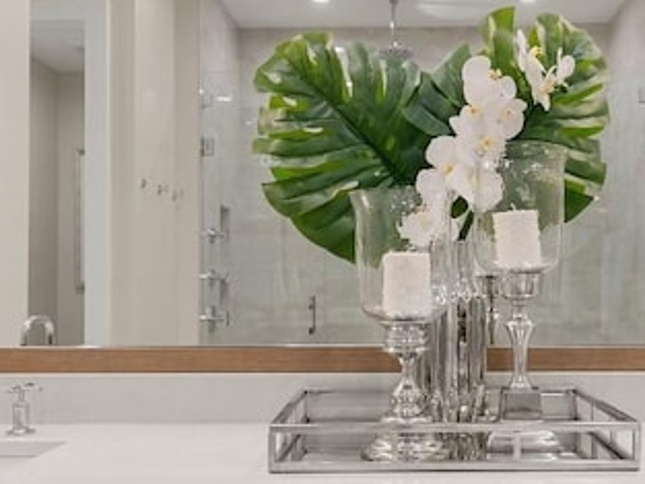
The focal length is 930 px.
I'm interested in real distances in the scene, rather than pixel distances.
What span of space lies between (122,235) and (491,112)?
0.78 meters

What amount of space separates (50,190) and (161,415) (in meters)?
0.47

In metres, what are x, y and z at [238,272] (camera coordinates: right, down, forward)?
(-0.15, 0.06, 1.76)

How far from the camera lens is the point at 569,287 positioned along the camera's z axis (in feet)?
5.55

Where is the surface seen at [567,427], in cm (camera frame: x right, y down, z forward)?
(34, 26, 126)

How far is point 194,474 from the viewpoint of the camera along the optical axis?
4.14 ft

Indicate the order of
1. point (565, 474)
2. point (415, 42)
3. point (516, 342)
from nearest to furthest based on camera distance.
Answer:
point (565, 474), point (516, 342), point (415, 42)

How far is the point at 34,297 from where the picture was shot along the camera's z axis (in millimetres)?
1826

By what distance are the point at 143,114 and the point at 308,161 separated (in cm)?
36

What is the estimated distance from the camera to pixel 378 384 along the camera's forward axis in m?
1.69

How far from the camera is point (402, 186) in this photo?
154 centimetres

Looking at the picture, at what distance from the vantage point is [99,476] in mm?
1262

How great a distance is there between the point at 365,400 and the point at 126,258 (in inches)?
20.8

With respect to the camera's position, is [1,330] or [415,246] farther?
[1,330]

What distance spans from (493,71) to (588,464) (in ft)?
2.02

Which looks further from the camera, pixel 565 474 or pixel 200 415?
pixel 200 415

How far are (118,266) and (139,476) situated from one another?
630 millimetres

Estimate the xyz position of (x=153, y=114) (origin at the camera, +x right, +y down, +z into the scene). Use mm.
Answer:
(-313, -238, 1811)

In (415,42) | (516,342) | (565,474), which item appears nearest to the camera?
(565,474)

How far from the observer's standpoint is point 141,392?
5.77 ft

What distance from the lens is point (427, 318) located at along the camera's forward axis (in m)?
1.39

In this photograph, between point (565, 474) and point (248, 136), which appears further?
point (248, 136)

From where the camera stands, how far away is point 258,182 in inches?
69.6
